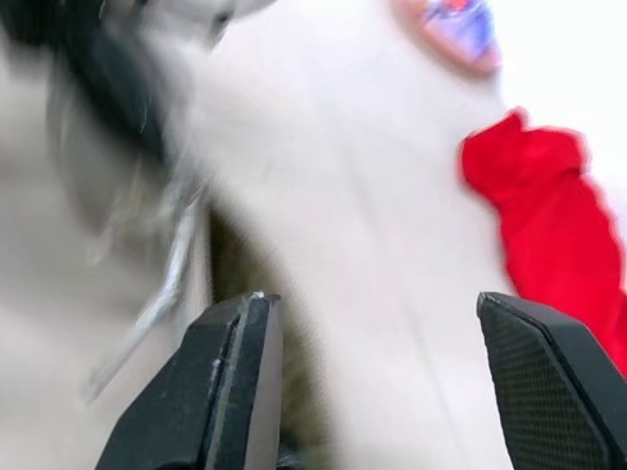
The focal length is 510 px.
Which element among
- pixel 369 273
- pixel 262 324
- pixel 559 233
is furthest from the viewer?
pixel 559 233

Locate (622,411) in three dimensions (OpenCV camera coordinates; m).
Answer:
(0.038, 0.022, 0.061)

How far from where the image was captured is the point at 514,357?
8.4cm

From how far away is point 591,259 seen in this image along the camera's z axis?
19.76 inches

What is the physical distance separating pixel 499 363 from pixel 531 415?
17mm

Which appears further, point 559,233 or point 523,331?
point 559,233

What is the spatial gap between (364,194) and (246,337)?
0.375 meters

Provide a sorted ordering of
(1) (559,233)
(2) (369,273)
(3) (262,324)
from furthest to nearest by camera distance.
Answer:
(1) (559,233) → (2) (369,273) → (3) (262,324)

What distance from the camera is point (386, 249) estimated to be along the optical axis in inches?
16.08

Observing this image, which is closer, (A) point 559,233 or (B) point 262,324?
(B) point 262,324

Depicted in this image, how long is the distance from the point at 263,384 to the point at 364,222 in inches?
13.79

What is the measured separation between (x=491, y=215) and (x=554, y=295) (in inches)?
4.47

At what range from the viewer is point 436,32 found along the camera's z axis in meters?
0.754

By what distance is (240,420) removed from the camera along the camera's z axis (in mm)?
61

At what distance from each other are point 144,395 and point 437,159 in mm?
540

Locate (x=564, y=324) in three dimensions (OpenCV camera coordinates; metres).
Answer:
(0.038, 0.014, 0.075)

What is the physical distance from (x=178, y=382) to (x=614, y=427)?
0.178 ft

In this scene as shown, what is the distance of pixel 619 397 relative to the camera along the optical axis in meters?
0.062

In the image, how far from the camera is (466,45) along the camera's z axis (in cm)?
78.1

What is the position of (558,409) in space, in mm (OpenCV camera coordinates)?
(34, 24, 68)

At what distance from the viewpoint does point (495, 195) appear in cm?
55.8

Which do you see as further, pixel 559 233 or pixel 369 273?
pixel 559 233

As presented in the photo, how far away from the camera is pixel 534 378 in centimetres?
7.5
